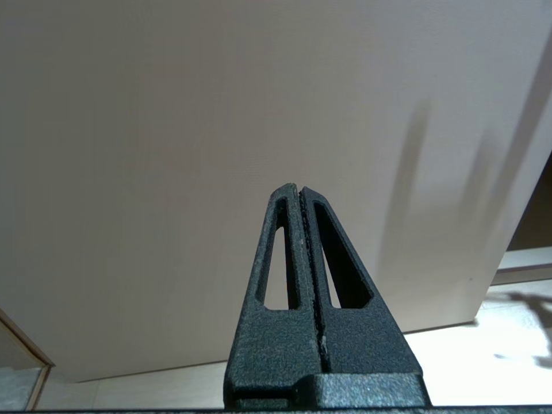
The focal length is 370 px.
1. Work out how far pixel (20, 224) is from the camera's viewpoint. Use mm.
It's roughly 530 mm from the lens.
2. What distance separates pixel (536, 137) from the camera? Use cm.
I'd say 56 cm.
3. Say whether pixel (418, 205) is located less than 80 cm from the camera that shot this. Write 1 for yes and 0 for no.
1
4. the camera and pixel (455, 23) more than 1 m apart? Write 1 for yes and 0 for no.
0
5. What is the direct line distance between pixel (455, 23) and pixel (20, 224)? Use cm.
It's about 63 cm.
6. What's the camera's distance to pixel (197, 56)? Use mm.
That's 418 mm.
